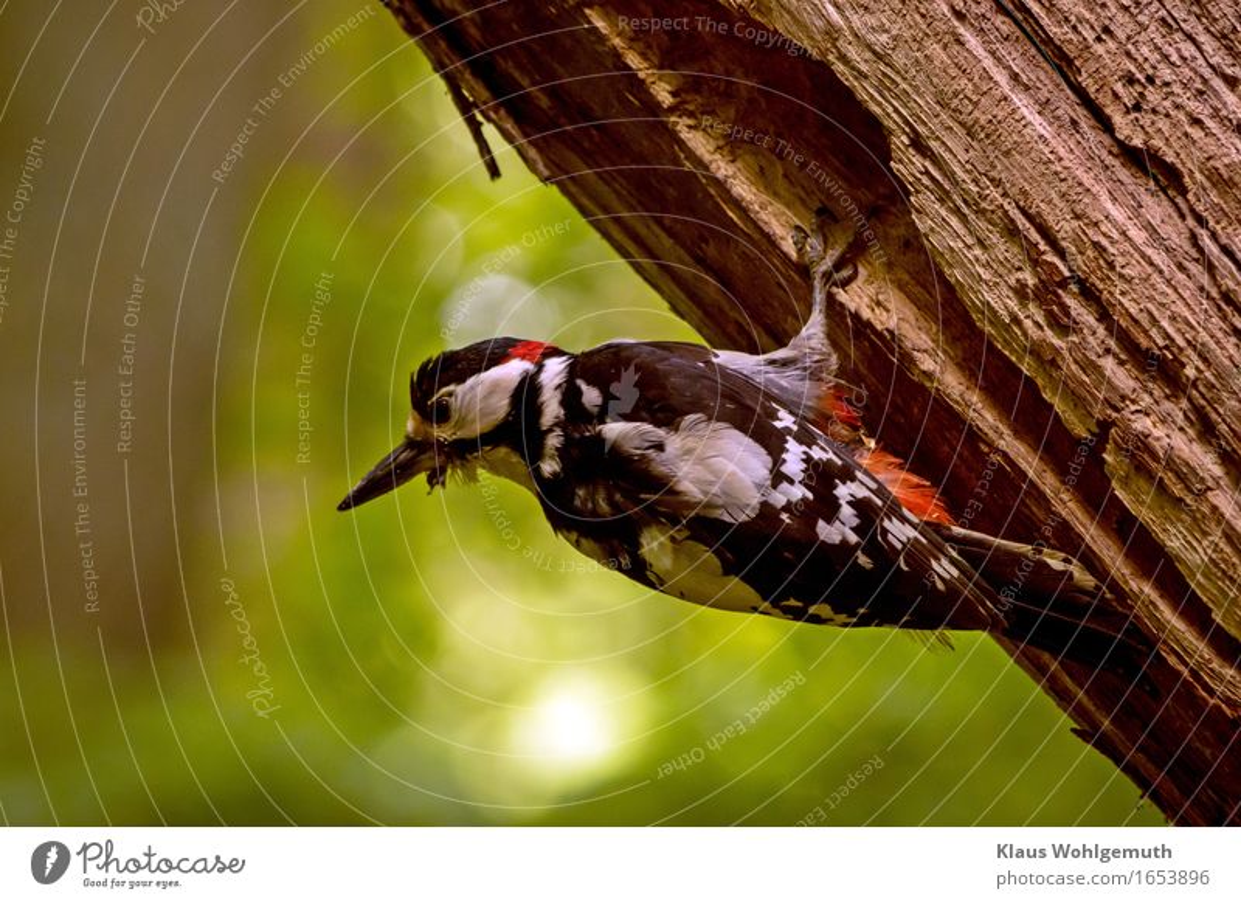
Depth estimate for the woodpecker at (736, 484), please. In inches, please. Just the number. 15.8
